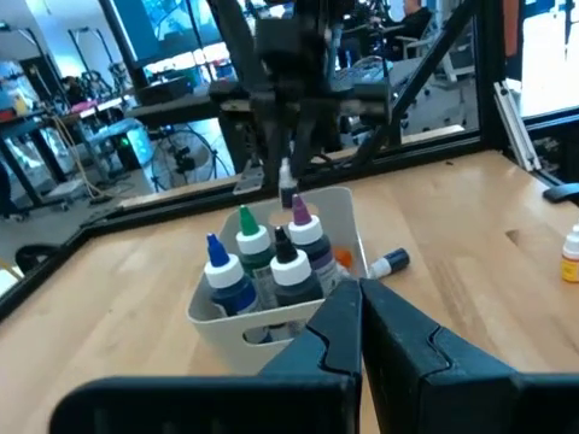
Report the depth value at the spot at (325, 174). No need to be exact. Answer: It's about 67 cm away.
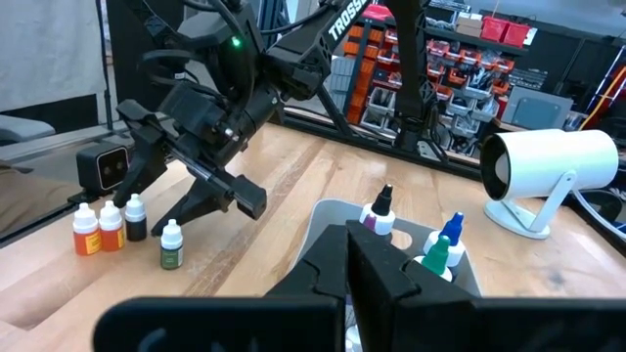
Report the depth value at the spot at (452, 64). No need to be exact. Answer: It's about 203 cm away.
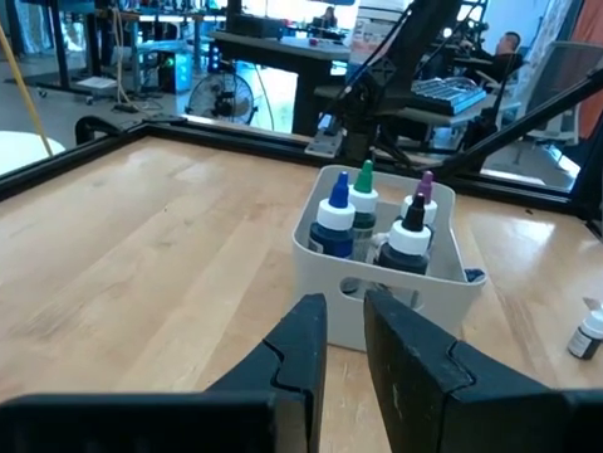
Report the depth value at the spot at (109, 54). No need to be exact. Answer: It's about 379 cm away.
